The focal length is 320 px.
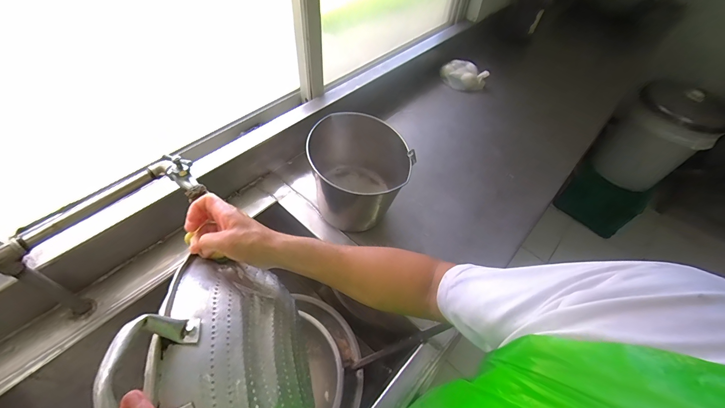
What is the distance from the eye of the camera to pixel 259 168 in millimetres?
866

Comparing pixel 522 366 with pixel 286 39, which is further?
pixel 286 39

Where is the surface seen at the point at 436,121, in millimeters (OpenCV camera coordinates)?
(233, -261, 1013)

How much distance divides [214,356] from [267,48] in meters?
0.75

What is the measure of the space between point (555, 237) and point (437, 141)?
1.44 meters

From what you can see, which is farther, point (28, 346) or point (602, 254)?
point (602, 254)

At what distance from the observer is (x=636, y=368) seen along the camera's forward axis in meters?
0.19

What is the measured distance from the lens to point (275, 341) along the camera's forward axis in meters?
0.41

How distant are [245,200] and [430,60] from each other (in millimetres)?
772

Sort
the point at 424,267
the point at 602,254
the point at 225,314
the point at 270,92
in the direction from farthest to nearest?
1. the point at 602,254
2. the point at 270,92
3. the point at 424,267
4. the point at 225,314

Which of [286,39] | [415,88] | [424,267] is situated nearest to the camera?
[424,267]

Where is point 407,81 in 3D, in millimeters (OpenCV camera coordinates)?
(148, -401, 1047)

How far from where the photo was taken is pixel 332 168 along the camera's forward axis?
80.9cm

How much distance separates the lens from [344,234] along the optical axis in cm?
74.5

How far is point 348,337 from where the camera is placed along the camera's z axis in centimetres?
89.6

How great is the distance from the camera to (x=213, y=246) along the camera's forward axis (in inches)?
16.00

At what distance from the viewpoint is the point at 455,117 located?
1050mm

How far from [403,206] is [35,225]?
757 millimetres

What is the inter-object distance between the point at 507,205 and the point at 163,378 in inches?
33.23

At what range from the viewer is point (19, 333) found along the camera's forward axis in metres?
0.56

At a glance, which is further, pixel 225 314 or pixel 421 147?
pixel 421 147

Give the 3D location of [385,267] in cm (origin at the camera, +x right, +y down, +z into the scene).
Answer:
(3.1, 8.7, 44.0)

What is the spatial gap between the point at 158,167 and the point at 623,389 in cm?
65.7
